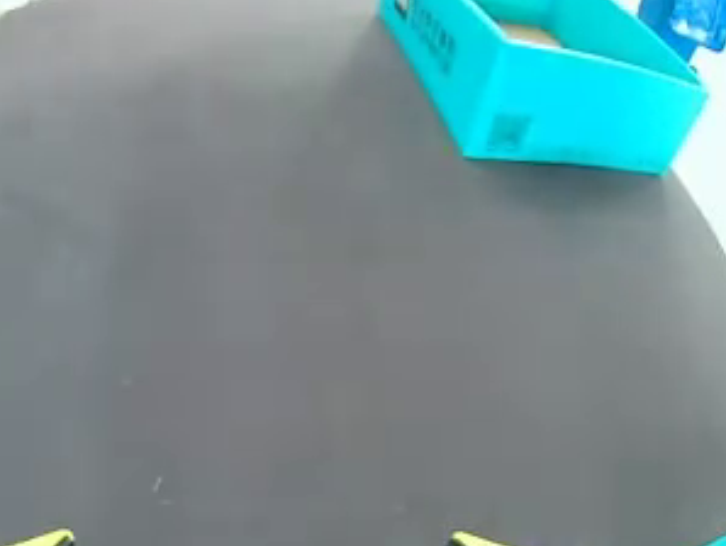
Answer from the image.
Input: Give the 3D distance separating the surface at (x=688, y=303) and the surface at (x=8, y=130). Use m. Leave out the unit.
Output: 0.761
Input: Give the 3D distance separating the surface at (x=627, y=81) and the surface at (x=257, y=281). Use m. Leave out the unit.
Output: 0.419
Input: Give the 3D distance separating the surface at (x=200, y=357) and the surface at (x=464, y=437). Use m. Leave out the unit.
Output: 0.191
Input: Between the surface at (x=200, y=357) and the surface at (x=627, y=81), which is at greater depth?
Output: surface at (x=627, y=81)
